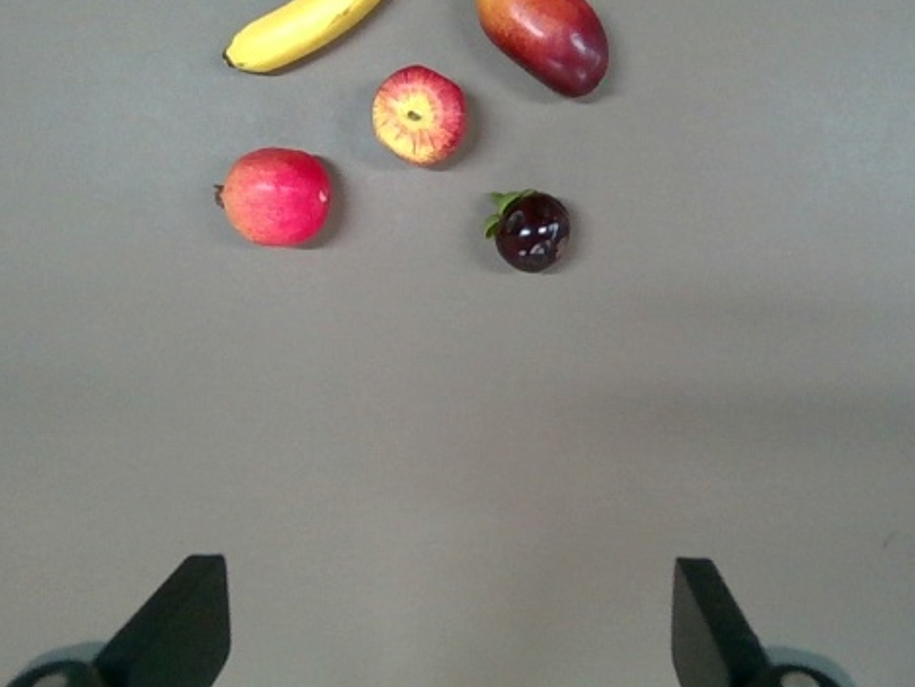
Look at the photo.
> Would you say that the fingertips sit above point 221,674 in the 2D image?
Yes.
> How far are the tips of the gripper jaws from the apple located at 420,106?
It's 0.435 m.
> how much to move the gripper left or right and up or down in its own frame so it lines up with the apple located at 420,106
It's 0.046 m to the left and 0.175 m up.
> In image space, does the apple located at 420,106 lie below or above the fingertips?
In the picture, the apple located at 420,106 is above the fingertips.
